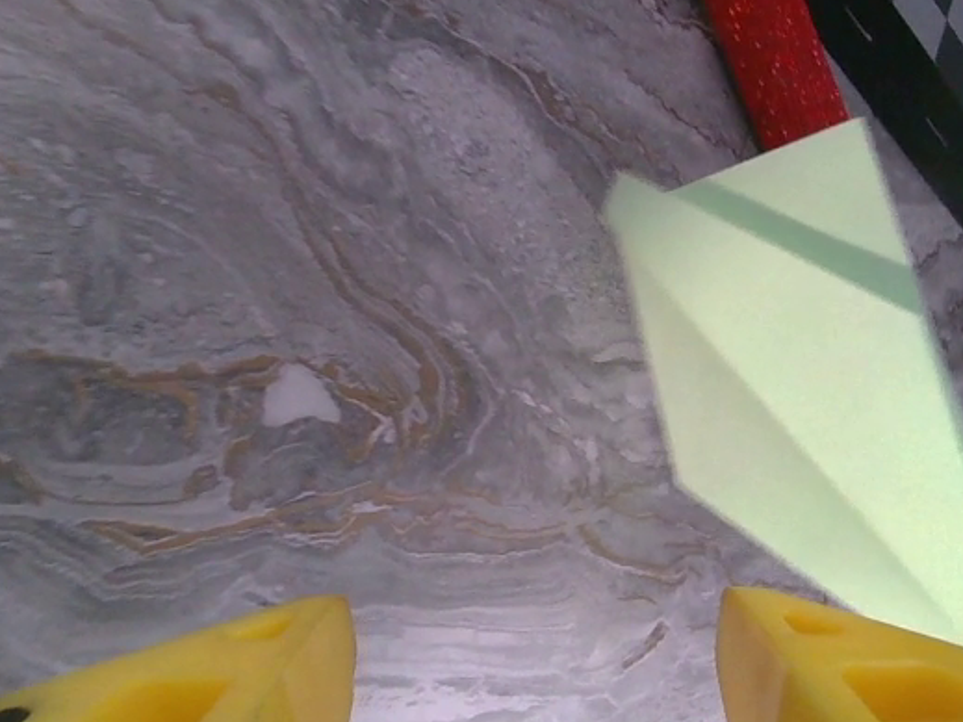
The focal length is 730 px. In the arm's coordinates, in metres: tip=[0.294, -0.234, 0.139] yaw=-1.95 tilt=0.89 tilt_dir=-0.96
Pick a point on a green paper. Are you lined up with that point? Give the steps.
Green paper: pixel (815, 425)
Where the gripper would land, going straight down: (268, 590)
Gap right in the picture ≈ 0.140 m
Gap up in the picture ≈ 0.047 m
Picture right, in the arm's axes = (cos(yaw), sin(yaw)) = (cos(-1.95), sin(-1.95)) = (-0.370, -0.929)
Picture up, in the arm's axes = (-sin(yaw), cos(yaw)) = (0.929, -0.370)
Move = gap right × picture right + gap up × picture up = 0.140 × (-0.370, -0.929) + 0.047 × (0.929, -0.370) = (-0.008, -0.147) m
Goal = tip + move = (0.294, -0.234) + (-0.008, -0.147) = (0.286, -0.381) m
Length of the move = √((-0.008)² + (-0.147)²) = 0.147 m
Lined up (within 0.02 m)? 0.147 ≥ 0.02, so no
